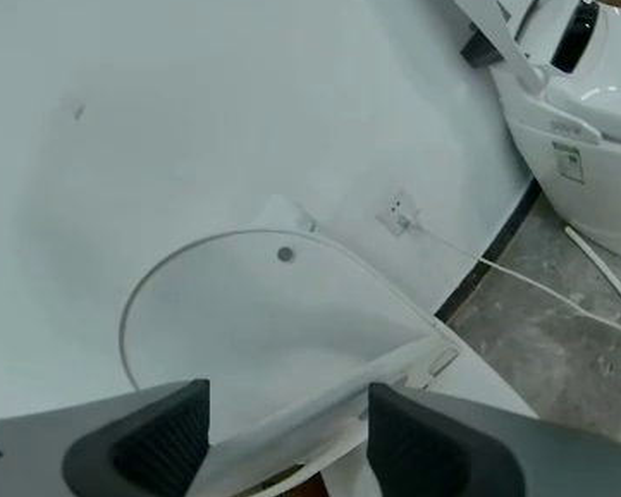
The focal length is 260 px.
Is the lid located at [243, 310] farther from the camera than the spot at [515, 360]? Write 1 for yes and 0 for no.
0

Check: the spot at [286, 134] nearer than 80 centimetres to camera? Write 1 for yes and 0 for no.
1

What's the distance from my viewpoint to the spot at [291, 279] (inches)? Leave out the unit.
10.5

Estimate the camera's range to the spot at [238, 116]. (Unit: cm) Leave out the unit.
39.2

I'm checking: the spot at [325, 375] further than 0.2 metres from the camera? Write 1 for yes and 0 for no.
1

